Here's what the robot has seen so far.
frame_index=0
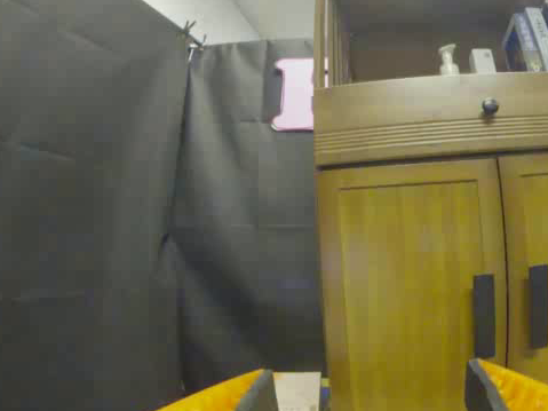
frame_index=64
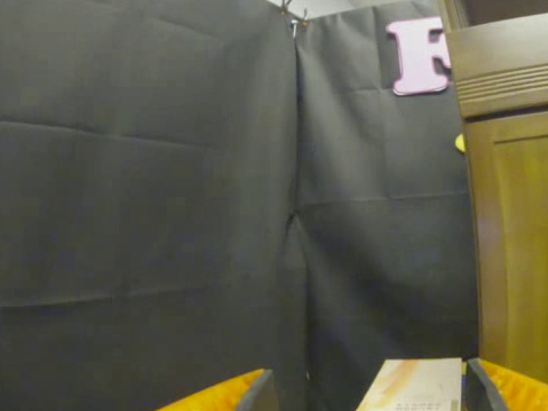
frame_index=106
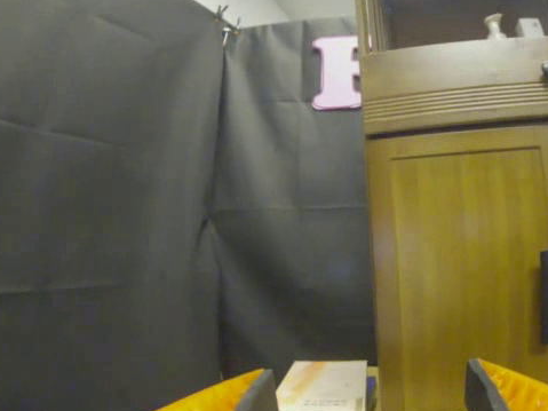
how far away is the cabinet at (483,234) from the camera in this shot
Estimated at 42.9 centimeters.
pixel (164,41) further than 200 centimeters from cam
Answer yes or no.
No.
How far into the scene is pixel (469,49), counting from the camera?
46.3 centimeters.
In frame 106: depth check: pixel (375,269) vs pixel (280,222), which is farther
Pixel (280,222), by depth.
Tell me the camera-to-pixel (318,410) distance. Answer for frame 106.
Maybe 56.6 centimeters.
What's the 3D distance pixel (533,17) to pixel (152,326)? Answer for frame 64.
103.5 centimeters or so.
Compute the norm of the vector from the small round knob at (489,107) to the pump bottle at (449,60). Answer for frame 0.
Roughly 39.8 centimeters.
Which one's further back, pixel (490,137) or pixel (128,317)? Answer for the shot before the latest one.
That would be pixel (128,317).
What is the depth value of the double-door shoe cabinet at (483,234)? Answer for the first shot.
I'd say 48.6 centimeters.
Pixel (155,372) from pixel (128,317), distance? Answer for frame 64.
I'd say 16.8 centimeters.
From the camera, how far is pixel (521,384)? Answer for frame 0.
Looks like 10.4 centimeters.
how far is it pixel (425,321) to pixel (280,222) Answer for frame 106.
My estimate is 76.8 centimeters.
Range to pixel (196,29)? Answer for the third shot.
132.1 centimeters from the camera.
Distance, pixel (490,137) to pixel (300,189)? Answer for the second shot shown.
Roughly 86.5 centimeters in a straight line.
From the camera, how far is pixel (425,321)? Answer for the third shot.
Around 45.9 centimeters.
